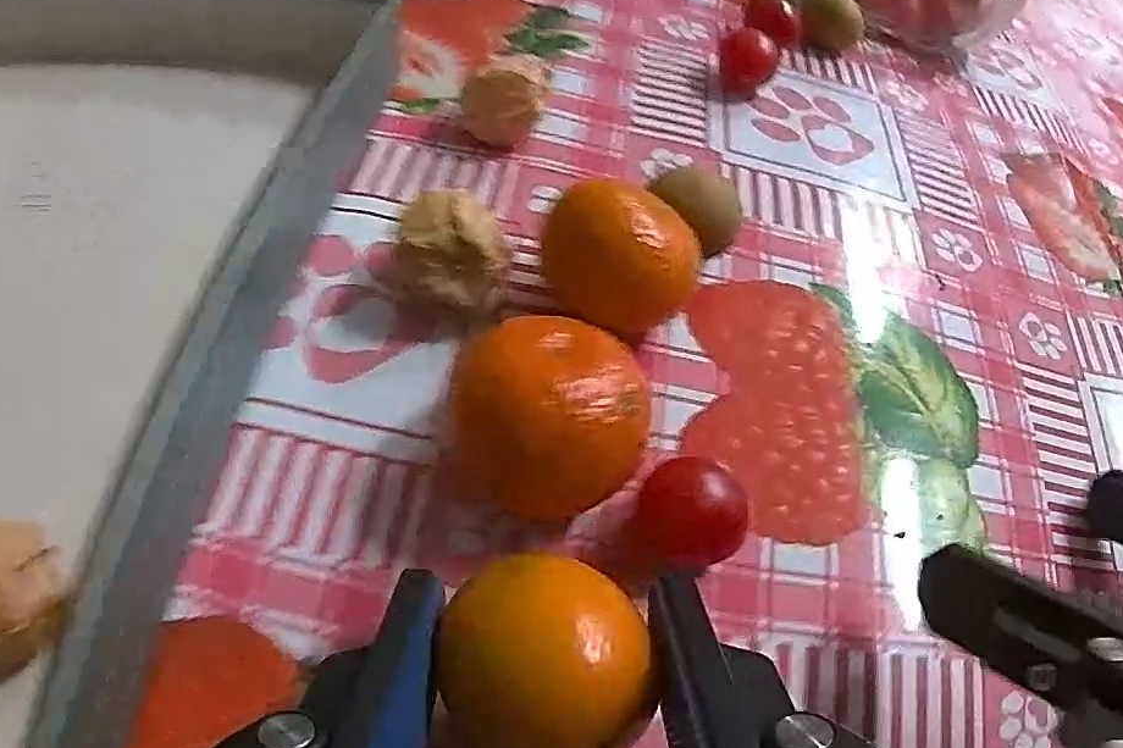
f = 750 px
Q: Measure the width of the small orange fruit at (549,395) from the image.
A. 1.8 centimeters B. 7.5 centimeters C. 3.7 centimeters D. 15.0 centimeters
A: C. 3.7 centimeters
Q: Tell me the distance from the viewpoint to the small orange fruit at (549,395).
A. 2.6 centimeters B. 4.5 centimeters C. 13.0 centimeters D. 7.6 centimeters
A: C. 13.0 centimeters
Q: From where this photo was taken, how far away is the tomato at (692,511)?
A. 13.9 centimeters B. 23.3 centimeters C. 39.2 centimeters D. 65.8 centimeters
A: A. 13.9 centimeters
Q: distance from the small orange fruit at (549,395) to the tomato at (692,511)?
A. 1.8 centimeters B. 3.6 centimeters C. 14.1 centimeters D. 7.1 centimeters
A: B. 3.6 centimeters
